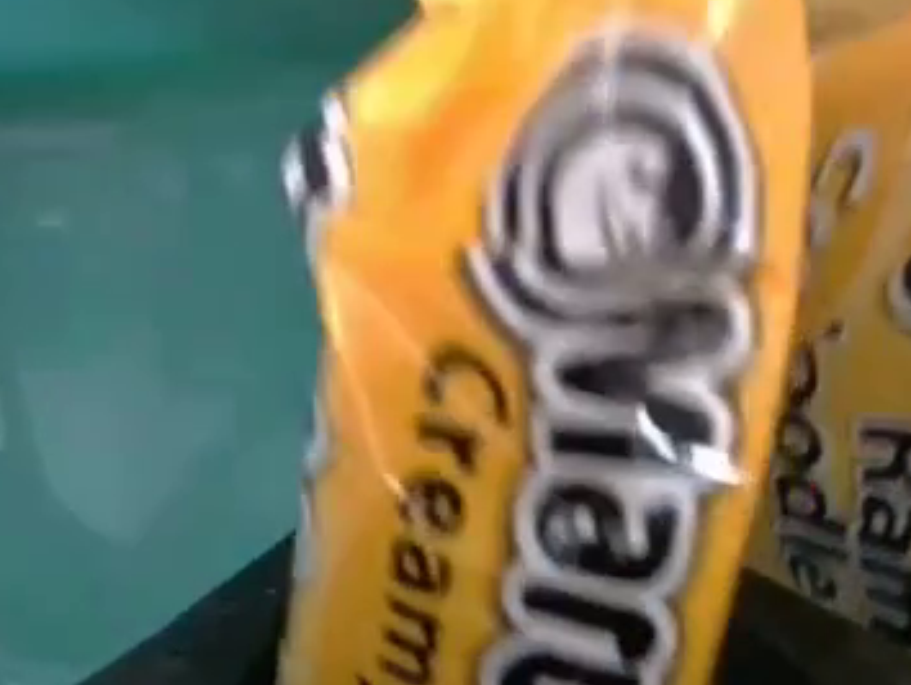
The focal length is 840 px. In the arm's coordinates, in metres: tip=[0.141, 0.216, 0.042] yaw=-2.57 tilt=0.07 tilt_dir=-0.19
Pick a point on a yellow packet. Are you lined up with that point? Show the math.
Yellow packet: pixel (528, 400)
Going straight down, the gripper lands at: (473, 567)
Error right in the image ≈ 0.001 m
Error up in the image ≈ 0.034 m
Image right, in the arm's axes = (cos(yaw), sin(yaw)) = (cos(-2.57), sin(-2.57)) = (-0.841, -0.541)
Image up, in the arm's axes = (-sin(yaw), cos(yaw)) = (0.541, -0.841)
Move = error right × image right + error up × image up = 0.001 × (-0.841, -0.541) + 0.034 × (0.541, -0.841) = (0.018, -0.029) m
Target = tip + move = (0.141, 0.216) + (0.018, -0.029) = (0.159, 0.187) m
Distance to move = √(0.018² + (-0.029)²) = 0.034 m
Lined up (within 0.02 m)? 0.034 ≥ 0.02, so no
